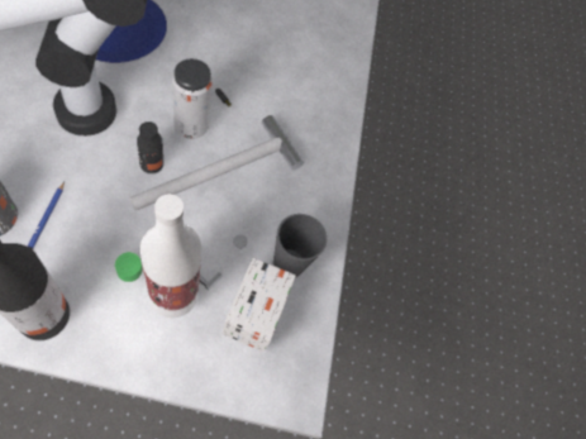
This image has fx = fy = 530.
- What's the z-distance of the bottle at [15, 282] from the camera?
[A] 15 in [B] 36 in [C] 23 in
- [C] 23 in
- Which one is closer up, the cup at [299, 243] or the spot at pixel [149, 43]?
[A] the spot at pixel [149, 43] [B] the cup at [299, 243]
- [B] the cup at [299, 243]
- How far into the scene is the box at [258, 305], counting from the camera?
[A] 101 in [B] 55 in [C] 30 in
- [C] 30 in
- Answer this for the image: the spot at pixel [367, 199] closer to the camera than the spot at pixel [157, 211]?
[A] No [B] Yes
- [A] No
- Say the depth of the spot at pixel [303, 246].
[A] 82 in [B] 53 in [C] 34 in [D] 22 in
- [C] 34 in
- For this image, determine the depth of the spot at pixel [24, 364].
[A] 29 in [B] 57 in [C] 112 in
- [A] 29 in
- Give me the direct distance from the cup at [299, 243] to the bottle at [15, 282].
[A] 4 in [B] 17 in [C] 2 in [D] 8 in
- [B] 17 in
